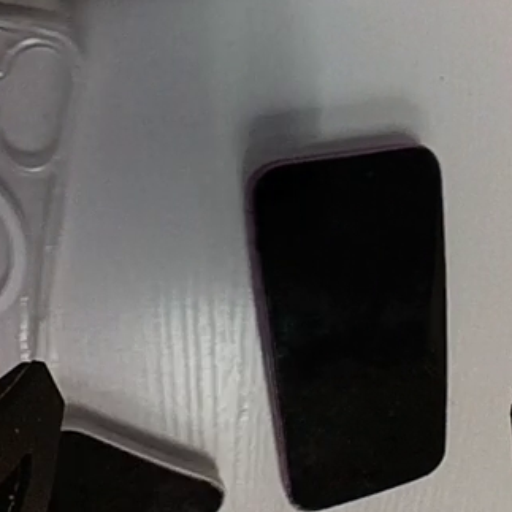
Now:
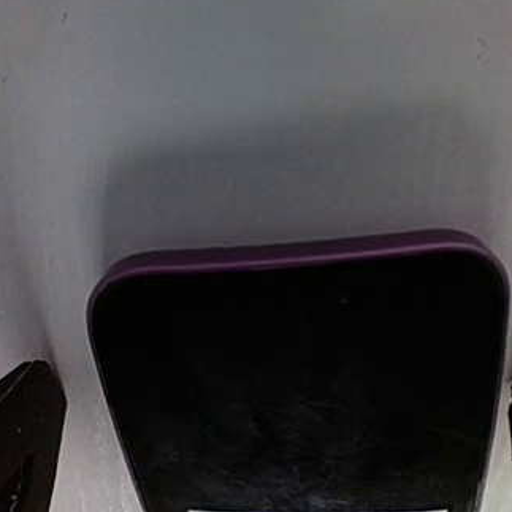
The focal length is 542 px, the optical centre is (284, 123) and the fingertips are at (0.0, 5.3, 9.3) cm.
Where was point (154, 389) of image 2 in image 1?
[281, 233]
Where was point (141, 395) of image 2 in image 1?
[273, 239]
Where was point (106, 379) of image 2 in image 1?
[255, 231]
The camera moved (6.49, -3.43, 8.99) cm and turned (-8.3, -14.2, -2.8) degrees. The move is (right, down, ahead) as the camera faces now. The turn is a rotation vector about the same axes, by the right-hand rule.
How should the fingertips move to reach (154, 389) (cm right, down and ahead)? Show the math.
Match in image 1: (281, 233)
Lens distortion: noticeable, but triangulation still works here
With the camera's turn undone = (281, 233) rotated by (8.3, 14.2, 2.8) degrees = (413, 158)
Shift in x = 413 - 154 = 259 px
Pixels from centre = 413 - 284 = 129 px
Depth = (focal length * move right - pixels from centre * move ahead) / shift = (542 * 6.49 - 129 * 8.99) / 259 = (3517.58 - 1159.71) / 259 = 2357.87 / 259 = 9.1 cm
Right of the camera ≈ -2.4 cm
Down from the camera ≈ 5.0 cm
Offset = (right, down, depth) - fingertips = (-2.4, 5.0, 9.1) - (0.0, 5.3, 9.3) = (-2.4, -0.3, -0.2) cm
Between the fingers? maybe
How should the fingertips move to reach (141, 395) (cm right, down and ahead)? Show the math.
Match in image 1: (273, 239)
Lens distortion: noticeable, but triangulation still works here
With the camera's turn undone = (273, 239) rotated by (8.3, 14.2, 2.8) degrees = (405, 163)
Shift in x = 405 - 141 = 264 px
Pixels from centre = 405 - 284 = 121 px
Depth = (focal length * move right - pixels from centre * move ahead) / shift = (542 * 6.49 - 121 * 8.99) / 264 = (3517.58 - 1087.79) / 264 = 2429.79 / 264 = 9.2 cm
Right of the camera ≈ -2.7 cm
Down from the camera ≈ 5.2 cm
Offset = (right, down, depth) - fingertips = (-2.7, 5.2, 9.2) - (0.0, 5.3, 9.3) = (-2.7, -0.1, -0.1) cm
Between the fingers? maybe
